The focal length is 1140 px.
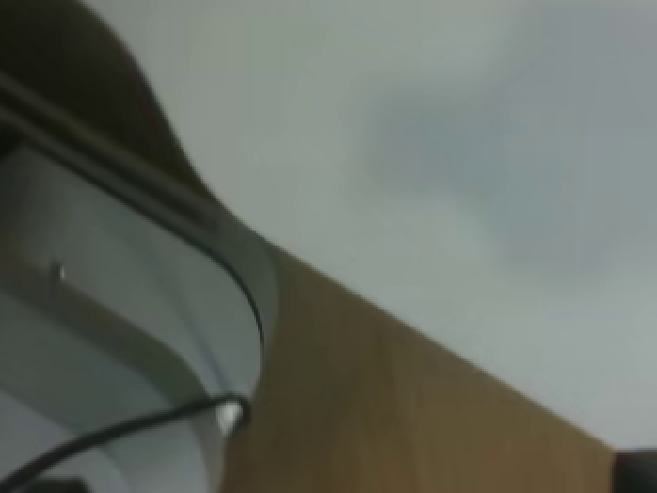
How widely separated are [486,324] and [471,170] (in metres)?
0.039

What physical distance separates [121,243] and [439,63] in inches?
18.92

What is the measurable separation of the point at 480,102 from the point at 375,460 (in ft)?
3.333

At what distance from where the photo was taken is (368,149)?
0.271 m

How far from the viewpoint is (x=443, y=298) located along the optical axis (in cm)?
28.0

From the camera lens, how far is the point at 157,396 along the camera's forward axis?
0.513 m

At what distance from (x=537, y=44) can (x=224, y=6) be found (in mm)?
72

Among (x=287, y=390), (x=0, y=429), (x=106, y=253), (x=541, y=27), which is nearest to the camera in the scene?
(x=541, y=27)

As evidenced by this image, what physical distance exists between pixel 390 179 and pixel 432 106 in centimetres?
2.0

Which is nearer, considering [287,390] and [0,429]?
[0,429]

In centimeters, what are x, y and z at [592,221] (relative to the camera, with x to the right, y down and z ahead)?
(6.2, -0.6, 27.3)

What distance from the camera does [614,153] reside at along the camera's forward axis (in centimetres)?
26.8

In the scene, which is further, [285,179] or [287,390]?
[287,390]

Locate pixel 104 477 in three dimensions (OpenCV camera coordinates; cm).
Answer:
(-9.6, 9.9, 49.5)

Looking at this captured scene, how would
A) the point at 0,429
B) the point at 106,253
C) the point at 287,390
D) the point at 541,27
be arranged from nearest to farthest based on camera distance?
the point at 541,27 → the point at 0,429 → the point at 106,253 → the point at 287,390

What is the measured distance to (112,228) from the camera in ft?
2.360

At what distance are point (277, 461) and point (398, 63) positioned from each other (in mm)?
1025

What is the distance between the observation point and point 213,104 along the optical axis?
0.270m

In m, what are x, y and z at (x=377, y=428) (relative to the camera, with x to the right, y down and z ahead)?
(0.052, 0.195, 1.236)

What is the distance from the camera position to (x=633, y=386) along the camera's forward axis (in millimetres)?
282

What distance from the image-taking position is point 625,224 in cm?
27.2

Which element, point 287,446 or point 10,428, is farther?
point 287,446

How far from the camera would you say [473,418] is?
1.230 m
